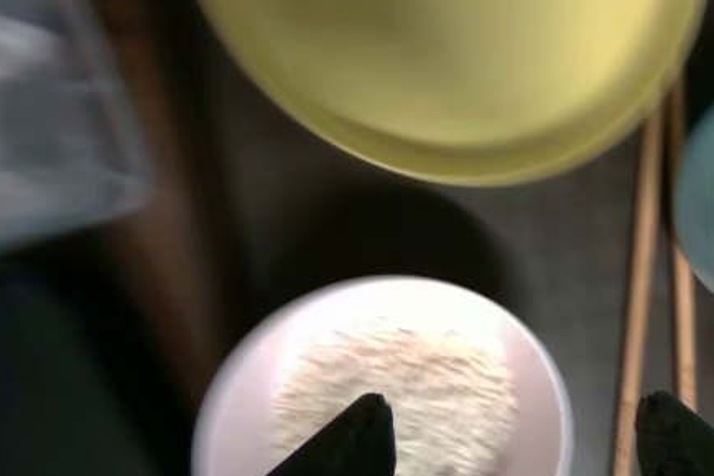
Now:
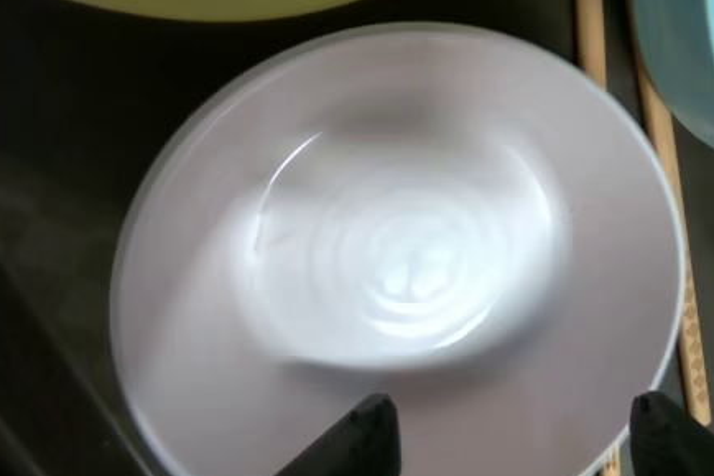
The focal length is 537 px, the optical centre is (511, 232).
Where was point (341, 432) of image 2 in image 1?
on the gripper
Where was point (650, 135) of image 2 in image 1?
[675, 280]
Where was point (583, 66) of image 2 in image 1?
[635, 229]
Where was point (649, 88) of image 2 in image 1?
[677, 249]
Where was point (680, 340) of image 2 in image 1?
hidden
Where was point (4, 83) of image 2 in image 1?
[292, 191]
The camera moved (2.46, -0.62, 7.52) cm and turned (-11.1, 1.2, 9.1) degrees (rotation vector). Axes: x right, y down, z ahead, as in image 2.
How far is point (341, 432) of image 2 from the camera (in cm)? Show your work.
Same point in image 1: it moves with the camera, so can't triangulate
Depth by eye ≈ 7.6 cm
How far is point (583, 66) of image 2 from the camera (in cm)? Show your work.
Same point in image 1: (635, 229)
Lens distortion: small
With the camera's turn undone = (635, 229) rotated by (11.1, -1.2, -9.1) degrees = (616, 105)
Shift in y = 105 - 66 = 39 px
Pixels from centre = 105 - 232 = -127 px
Depth = (focal length * move down - pixels from centre * move ahead) / shift = (537 * (-0.62) - (-127) * 7.52) / 39 = (-332.94 - (-955.04)) / 39 = 622.1 / 39 = 16.0 cm
